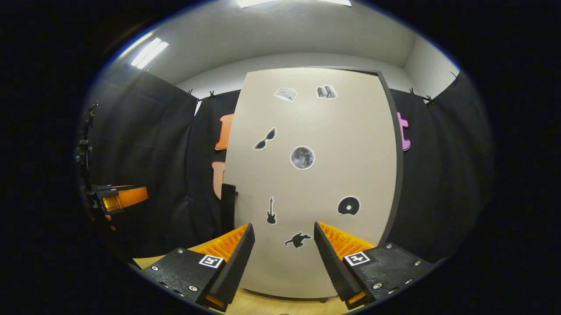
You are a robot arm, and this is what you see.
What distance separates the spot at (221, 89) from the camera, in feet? 4.6 feet
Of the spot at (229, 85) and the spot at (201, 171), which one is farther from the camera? The spot at (229, 85)
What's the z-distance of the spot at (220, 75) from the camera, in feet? 4.6 feet
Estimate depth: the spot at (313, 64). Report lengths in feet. 4.4 feet
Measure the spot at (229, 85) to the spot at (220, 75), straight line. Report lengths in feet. 0.9 feet
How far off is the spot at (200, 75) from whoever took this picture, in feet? 4.6 feet
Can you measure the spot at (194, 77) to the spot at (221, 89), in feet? 2.2 feet
